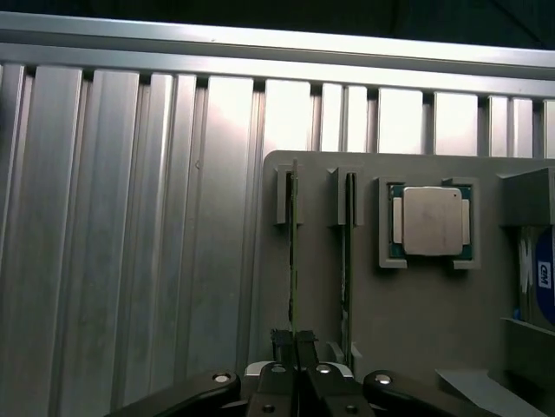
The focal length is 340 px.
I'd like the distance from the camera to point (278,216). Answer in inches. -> 7.9
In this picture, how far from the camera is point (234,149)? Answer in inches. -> 9.2
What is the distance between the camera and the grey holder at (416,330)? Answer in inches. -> 8.6
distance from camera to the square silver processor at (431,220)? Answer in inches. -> 8.3
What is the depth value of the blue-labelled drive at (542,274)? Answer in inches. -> 7.9
